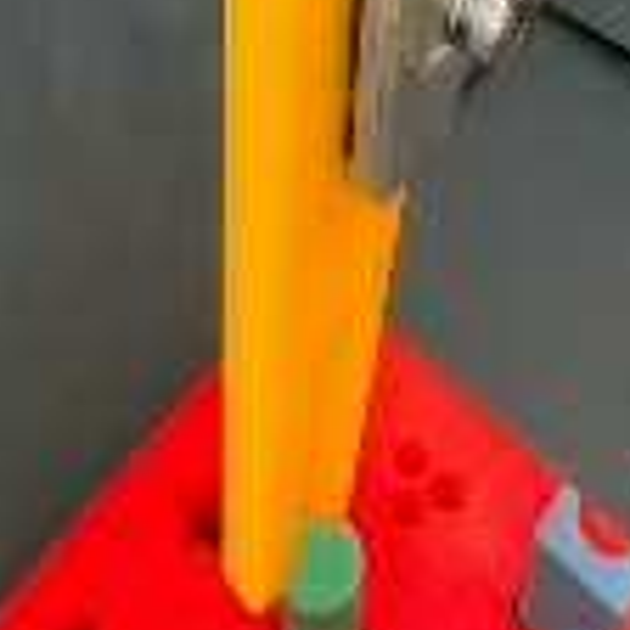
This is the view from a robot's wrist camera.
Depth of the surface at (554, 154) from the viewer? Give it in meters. 0.57 m.
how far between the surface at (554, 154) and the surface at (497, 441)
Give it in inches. 8 in.
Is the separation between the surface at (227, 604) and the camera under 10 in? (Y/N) N.
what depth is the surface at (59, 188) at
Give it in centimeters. 44 cm.
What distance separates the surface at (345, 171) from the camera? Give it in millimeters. 155 mm.
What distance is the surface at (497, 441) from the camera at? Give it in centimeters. 41 cm.
